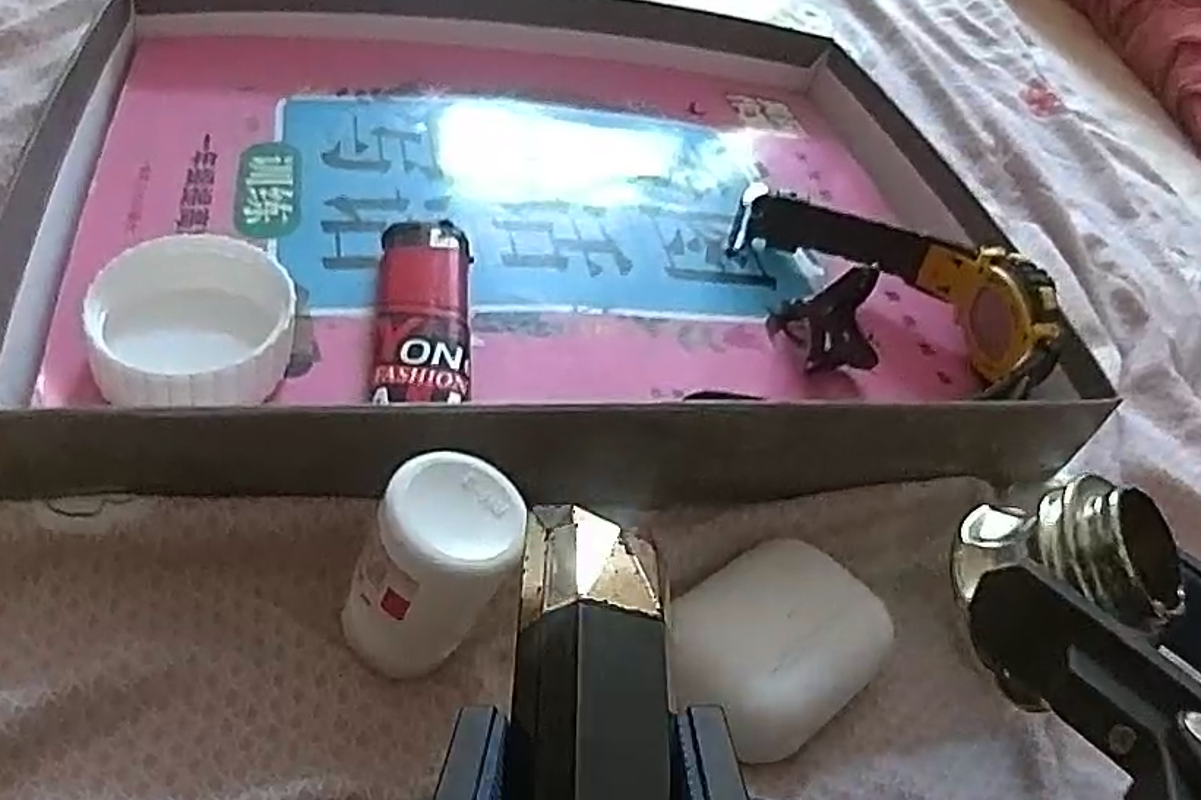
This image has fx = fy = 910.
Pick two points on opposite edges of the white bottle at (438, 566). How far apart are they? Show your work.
Physical size: about 4.6 cm
Endpoints: (399, 679), (476, 458)
Apparent size = sqrt((476 - 399)^2 + (679 - 458)^2) = 234 px
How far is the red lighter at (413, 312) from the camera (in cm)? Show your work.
Physical size: about 2.4 cm
Endpoints: (373, 312), (468, 312)
Apparent size = 468 - 373 = 95 px
Depth = focal length * physical size / apparent size = 910 * 2.4 / 95 = 23.0 cm
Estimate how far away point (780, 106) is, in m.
0.36
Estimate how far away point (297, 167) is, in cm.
25.6
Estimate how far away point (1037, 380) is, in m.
0.25
